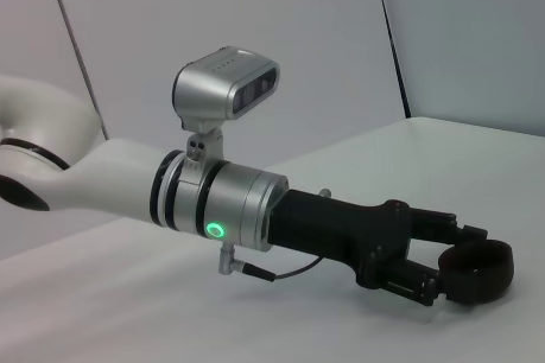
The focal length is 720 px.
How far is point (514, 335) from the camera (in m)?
0.44
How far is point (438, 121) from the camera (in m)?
0.99
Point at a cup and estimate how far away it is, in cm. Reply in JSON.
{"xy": [477, 272], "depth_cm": 47.1}
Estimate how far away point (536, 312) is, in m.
0.46
